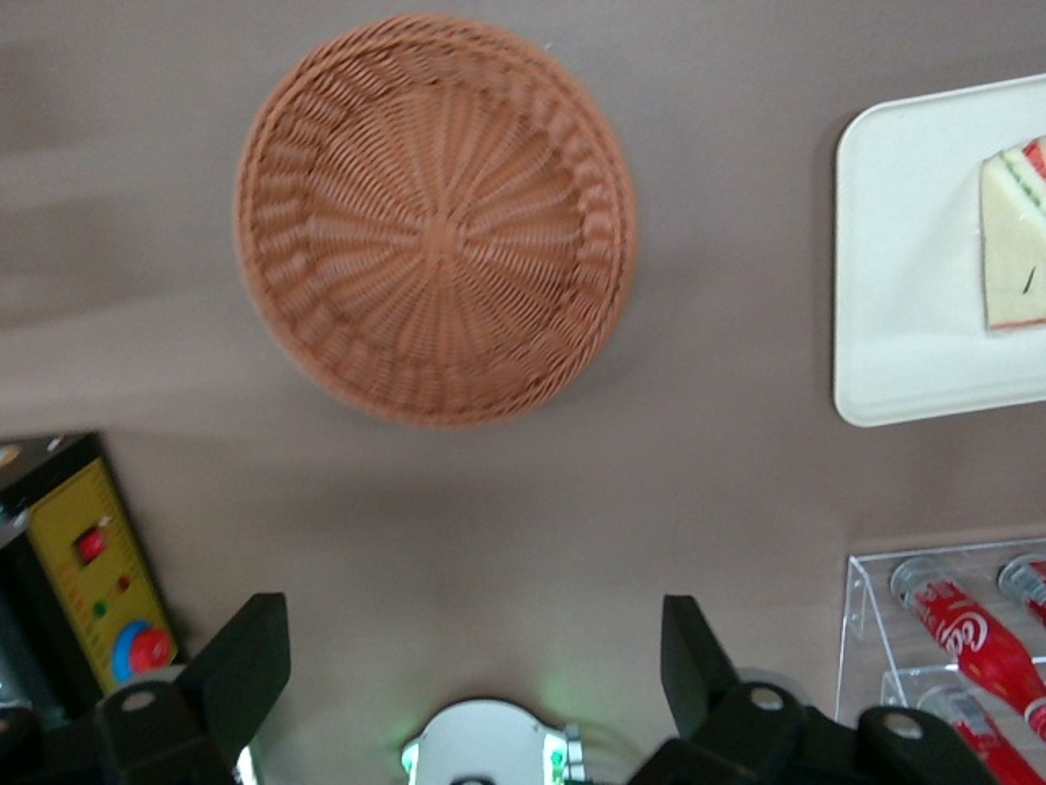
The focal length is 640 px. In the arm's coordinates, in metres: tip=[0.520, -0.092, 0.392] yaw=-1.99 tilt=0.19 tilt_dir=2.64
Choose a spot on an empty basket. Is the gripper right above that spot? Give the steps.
Empty basket: at (435, 211)
Spot straight below the gripper: (516, 305)
Error right in the picture ~ -0.062 m
Error up in the picture ~ 0.075 m
Picture right, in the arm's axes = (cos(yaw), sin(yaw)) = (cos(-1.99), sin(-1.99)) = (-0.407, -0.913)
Picture up, in the arm's axes = (-sin(yaw), cos(yaw)) = (0.913, -0.407)
Move = error right * picture right + error up * picture up = -0.062 * (-0.407, -0.913) + 0.075 * (0.913, -0.407) = (0.094, 0.026) m
New position = tip + move = (0.520, -0.092) + (0.094, 0.026) = (0.614, -0.066) m
Distance to move = sqrt(0.094**2 + 0.026**2) = 0.098 m
Lined up (within 0.02 m)? 0.098 >= 0.02, so no
